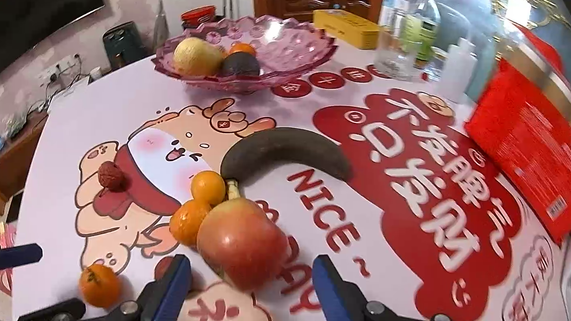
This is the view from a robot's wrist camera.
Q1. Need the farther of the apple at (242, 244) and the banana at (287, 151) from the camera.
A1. Looks like the banana.

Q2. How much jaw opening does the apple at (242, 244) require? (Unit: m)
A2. roughly 0.063 metres

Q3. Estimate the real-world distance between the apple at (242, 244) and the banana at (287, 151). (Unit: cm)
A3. Somewhere around 12.8 centimetres.

